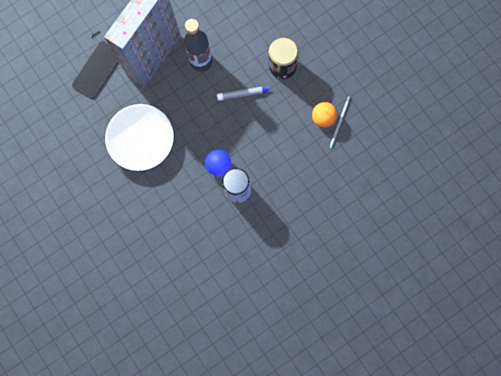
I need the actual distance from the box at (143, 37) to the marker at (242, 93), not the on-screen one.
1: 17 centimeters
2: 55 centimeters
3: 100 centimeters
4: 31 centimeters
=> 4
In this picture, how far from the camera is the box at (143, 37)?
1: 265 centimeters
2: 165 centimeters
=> 2
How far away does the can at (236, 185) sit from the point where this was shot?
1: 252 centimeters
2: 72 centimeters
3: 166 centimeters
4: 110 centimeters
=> 3
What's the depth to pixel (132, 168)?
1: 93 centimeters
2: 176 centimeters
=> 2
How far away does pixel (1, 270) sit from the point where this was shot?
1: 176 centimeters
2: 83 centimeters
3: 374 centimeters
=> 1
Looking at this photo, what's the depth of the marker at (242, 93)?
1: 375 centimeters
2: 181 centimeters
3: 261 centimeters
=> 2
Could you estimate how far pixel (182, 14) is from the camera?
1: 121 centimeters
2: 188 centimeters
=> 2
